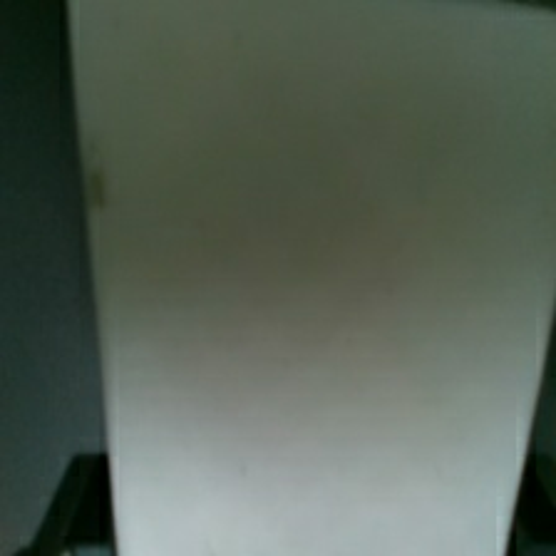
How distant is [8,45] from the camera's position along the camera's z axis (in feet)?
0.249

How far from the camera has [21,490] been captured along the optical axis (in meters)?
0.100

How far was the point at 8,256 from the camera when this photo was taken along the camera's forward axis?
0.085m

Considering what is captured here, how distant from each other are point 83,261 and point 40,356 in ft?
0.060

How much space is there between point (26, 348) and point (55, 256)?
0.053 ft

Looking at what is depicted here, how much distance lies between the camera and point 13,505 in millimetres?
101

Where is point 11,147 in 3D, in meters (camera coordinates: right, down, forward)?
(-0.055, -0.014, 0.080)

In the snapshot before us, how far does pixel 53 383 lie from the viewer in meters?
0.093

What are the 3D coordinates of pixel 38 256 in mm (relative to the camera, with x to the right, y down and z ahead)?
(-53, -2, 86)

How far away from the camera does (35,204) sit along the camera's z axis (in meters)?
0.083

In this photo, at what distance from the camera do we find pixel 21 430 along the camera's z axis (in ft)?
0.314

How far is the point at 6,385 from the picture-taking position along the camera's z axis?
3.65 inches

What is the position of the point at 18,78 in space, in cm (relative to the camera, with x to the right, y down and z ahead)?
(-5.2, -2.2, 7.7)

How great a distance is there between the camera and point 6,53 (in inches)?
2.99
